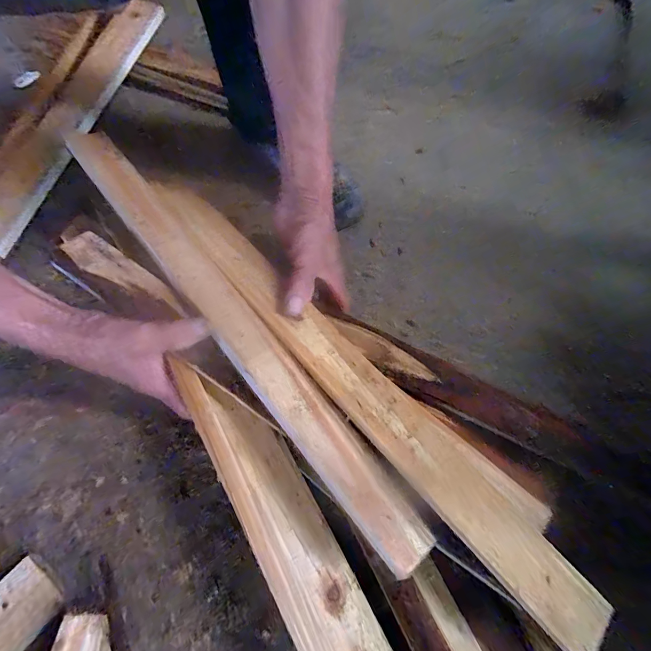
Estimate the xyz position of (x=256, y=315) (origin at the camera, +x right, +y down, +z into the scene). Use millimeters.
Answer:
(-58, -8, 311)

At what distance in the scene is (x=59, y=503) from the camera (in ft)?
1.12

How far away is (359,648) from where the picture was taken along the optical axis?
264mm

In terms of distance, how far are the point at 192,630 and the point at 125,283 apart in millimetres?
290

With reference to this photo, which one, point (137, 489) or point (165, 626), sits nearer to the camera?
point (165, 626)

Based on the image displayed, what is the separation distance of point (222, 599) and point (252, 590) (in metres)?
0.03

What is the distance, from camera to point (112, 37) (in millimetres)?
575

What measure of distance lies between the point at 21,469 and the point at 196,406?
0.710 feet

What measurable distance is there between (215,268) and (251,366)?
0.336 ft

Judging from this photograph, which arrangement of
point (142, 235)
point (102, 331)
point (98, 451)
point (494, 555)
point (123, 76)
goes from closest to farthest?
point (494, 555)
point (102, 331)
point (142, 235)
point (98, 451)
point (123, 76)

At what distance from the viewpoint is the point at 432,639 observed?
0.830ft

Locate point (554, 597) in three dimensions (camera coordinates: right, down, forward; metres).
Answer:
(0.136, 0.162, 0.219)

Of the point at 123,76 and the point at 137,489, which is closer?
the point at 137,489

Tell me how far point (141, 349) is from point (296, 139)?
0.681 ft

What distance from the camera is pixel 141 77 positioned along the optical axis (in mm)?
579

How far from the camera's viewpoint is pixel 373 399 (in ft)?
0.91

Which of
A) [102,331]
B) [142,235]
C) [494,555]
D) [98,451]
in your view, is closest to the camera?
[494,555]

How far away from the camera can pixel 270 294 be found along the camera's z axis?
0.32 metres

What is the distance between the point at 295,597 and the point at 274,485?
7.7cm

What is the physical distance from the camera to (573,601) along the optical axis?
0.22 m

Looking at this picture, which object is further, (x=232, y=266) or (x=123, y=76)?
(x=123, y=76)

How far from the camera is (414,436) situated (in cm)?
26.6

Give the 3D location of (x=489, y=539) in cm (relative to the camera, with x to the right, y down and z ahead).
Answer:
(10.4, 13.6, 23.3)
